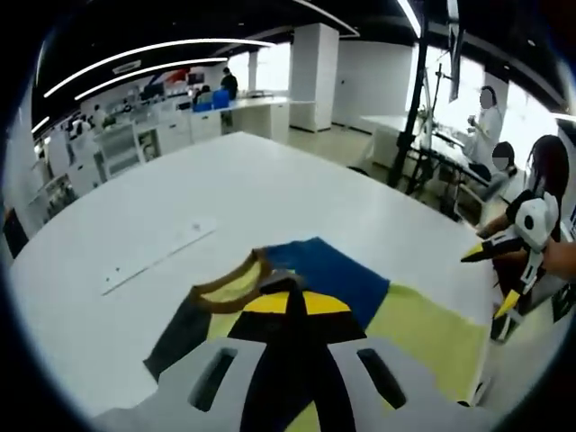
The 3D distance between the white table at <270, 180> and the flat white strip at <157, 256> comes to 34.2 cm.
In the comparison between the white table at <270, 180> and the flat white strip at <157, 256>, the closer to the camera is the flat white strip.
Subtracting the depth of pixel <263, 302> from that of pixel <193, 241> gives 22.3 cm.
The Euclidean distance from the brownish collar at <225, 290> to pixel <193, 241> measures 12.9 cm.
Between pixel <419, 346> and pixel <351, 67>, the one lying at greater depth is pixel <351, 67>.
Between the brownish collar at <225, 290> and pixel <323, 139>, the one more in the foreground is the brownish collar at <225, 290>.
The distance from the camera to pixel <385, 166> comes out to 230.9 cm.
From the viewpoint of this photo, pixel <276, 135> is 288.2 cm away.
